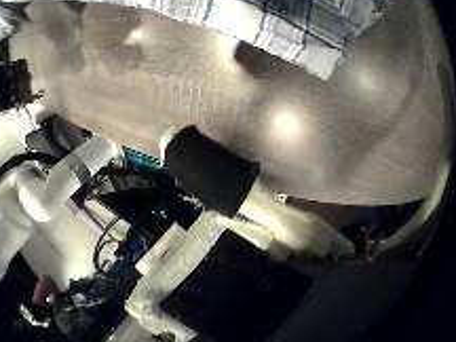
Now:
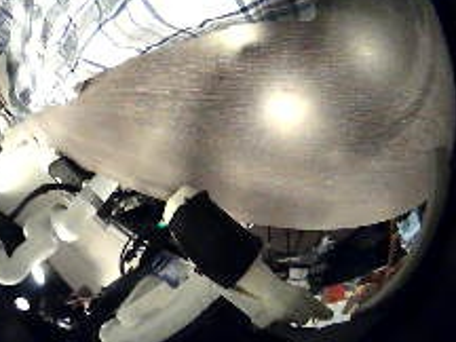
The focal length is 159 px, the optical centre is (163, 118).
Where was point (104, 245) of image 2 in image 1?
[70, 230]
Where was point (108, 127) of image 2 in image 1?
[165, 33]
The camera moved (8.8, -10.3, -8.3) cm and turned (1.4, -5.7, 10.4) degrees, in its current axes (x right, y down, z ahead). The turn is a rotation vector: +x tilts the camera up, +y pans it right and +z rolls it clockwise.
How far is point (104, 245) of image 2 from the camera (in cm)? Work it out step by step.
Same point in image 1: (70, 230)
Lens distortion: too large to triangulate
Depth by eye: about 343.5 cm
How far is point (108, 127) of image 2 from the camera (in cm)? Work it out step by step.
Same point in image 1: (165, 33)
Lens distortion: too large to triangulate
Depth by eye: about 24.4 cm
